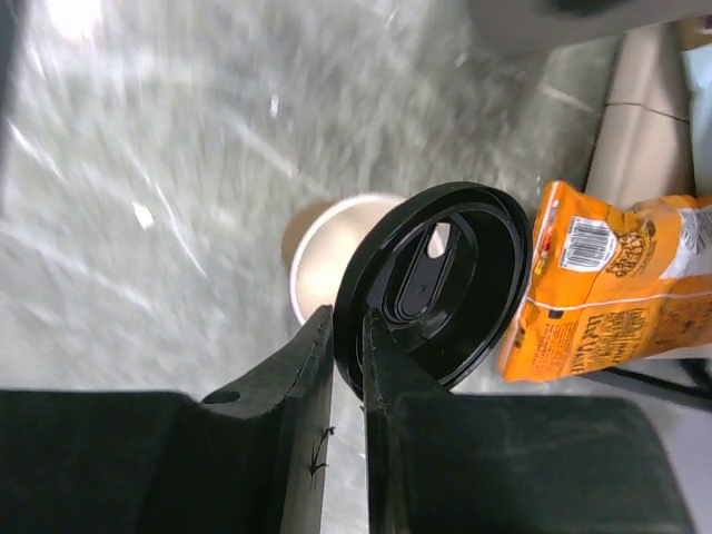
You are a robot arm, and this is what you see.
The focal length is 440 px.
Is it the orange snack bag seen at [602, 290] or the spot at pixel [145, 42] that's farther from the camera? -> The orange snack bag seen at [602, 290]
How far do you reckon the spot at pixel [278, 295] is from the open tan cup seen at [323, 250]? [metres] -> 0.047 m
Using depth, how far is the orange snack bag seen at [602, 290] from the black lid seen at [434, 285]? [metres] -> 0.231 m
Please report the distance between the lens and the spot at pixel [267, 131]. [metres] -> 0.283 m
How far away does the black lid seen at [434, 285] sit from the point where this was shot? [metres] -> 0.178 m
